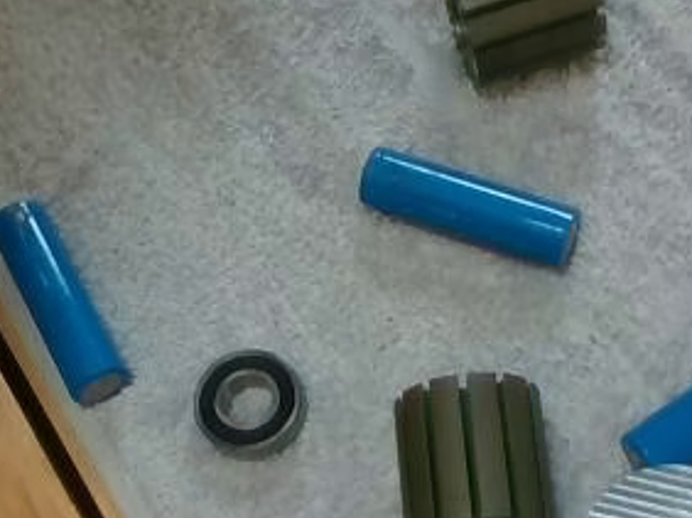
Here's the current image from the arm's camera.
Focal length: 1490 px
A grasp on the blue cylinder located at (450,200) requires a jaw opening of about 0.7 in.
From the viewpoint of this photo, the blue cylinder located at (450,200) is 17.2 in away.
